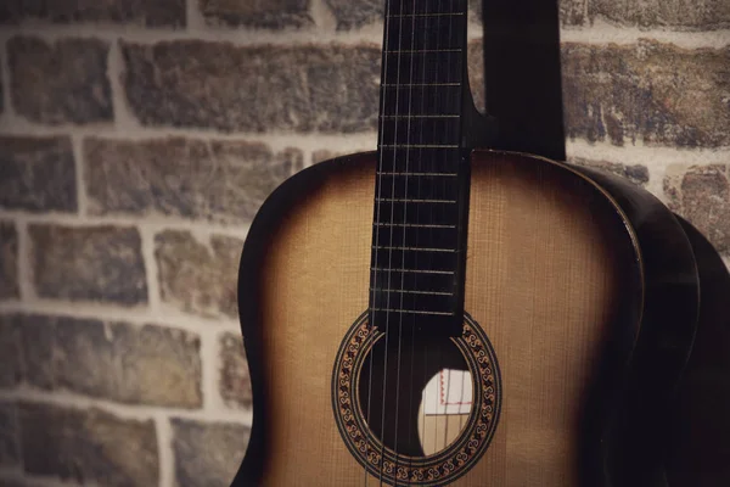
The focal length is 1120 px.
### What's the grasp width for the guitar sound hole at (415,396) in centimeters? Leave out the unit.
8.7

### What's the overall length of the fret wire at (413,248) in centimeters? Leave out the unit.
5.5

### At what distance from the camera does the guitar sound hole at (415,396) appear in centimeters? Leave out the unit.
77.1

